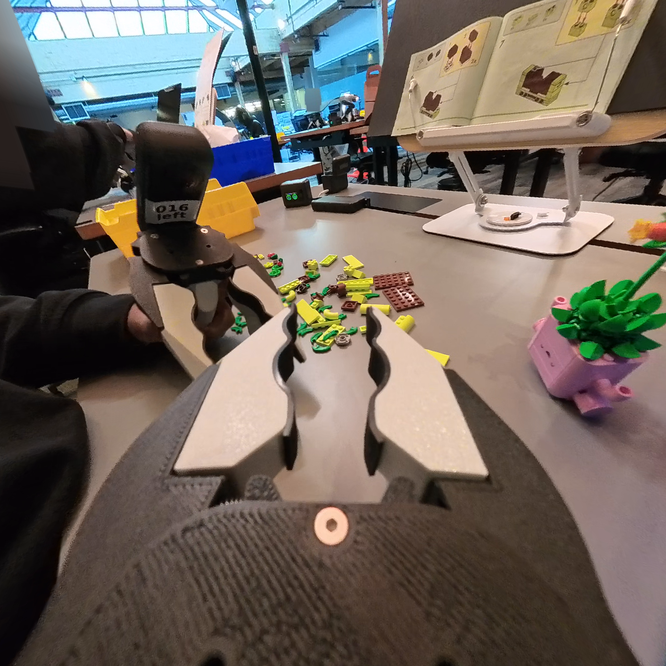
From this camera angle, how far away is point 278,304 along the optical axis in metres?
0.241

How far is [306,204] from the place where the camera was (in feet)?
2.523

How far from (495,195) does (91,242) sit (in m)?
0.994

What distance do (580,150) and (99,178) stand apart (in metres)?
4.124

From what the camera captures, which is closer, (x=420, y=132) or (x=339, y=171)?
(x=420, y=132)

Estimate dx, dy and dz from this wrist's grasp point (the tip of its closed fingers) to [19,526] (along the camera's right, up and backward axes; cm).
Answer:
(-19.0, -13.1, -1.6)

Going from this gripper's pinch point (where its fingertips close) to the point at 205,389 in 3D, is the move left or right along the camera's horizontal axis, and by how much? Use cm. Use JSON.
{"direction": "left", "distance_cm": 3.8}

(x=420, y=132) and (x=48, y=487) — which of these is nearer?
(x=48, y=487)

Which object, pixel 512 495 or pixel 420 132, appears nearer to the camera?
pixel 512 495

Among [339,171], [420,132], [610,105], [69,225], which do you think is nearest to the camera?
[610,105]

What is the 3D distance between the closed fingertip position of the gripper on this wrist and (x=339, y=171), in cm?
79.1

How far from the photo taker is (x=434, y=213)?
1.804 feet

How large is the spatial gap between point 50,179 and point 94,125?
20.0 centimetres

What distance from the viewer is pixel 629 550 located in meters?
0.130

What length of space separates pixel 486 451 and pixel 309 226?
616mm

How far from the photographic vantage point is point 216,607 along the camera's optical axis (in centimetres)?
4.1

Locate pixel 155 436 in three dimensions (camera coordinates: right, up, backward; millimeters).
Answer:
(-44, -26, -70)

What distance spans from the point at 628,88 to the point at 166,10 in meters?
7.638

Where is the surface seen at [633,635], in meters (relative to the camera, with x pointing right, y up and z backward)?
(0.118, -0.119, -0.110)

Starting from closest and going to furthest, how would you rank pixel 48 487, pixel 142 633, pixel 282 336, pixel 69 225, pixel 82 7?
pixel 142 633 < pixel 282 336 < pixel 48 487 < pixel 69 225 < pixel 82 7

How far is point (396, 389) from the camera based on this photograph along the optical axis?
0.084 meters

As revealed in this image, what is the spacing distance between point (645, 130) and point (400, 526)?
1.274ft

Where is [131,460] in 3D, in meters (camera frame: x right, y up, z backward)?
(-0.046, -0.029, -0.064)

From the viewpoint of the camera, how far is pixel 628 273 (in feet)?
0.973

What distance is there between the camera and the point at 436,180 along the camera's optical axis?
347.7 centimetres

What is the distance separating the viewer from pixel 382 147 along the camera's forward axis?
8.011 feet

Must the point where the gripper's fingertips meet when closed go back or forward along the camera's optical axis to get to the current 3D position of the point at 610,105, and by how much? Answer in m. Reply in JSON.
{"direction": "forward", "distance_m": 0.103}
